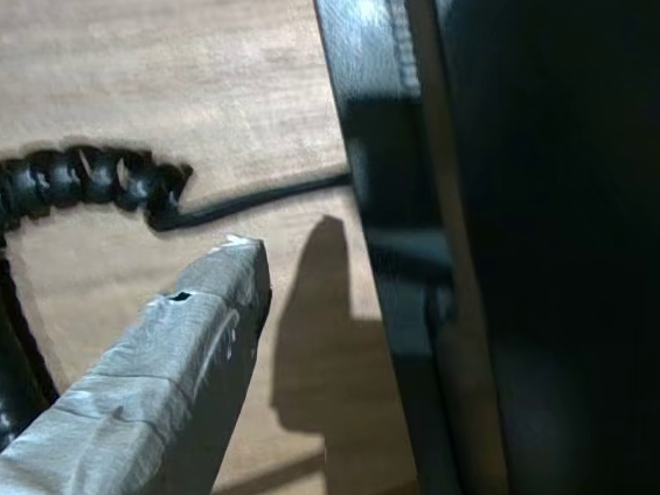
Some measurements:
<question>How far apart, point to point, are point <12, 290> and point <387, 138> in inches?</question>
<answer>About 5 inches.</answer>
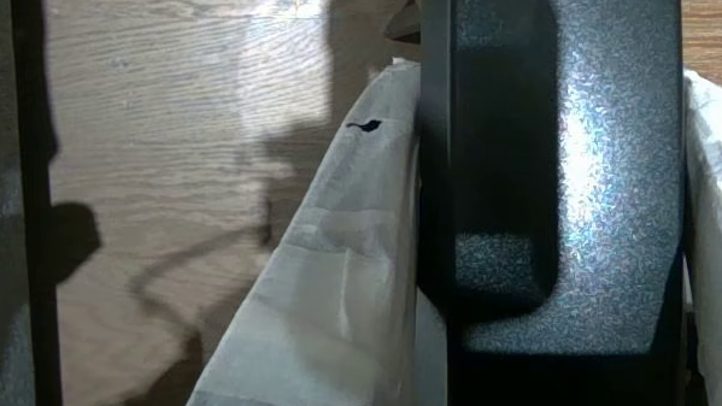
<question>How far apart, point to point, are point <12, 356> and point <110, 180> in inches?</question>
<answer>About 9 inches.</answer>
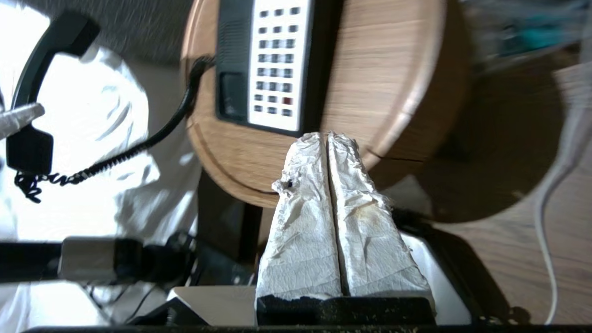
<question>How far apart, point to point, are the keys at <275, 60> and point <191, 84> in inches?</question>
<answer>About 8 inches.</answer>
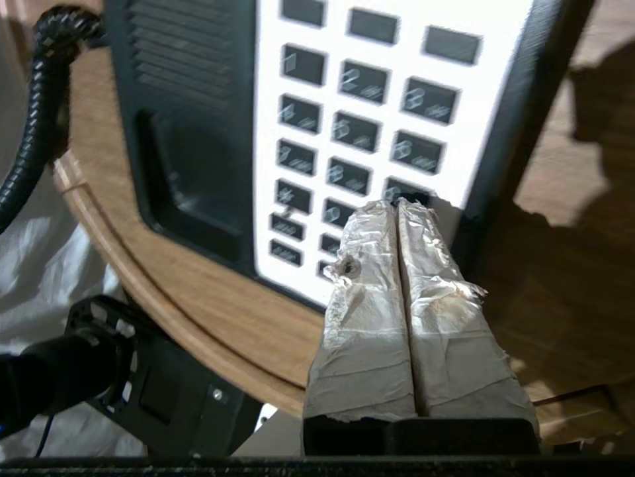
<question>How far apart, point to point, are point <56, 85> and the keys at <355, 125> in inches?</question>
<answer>About 8 inches.</answer>
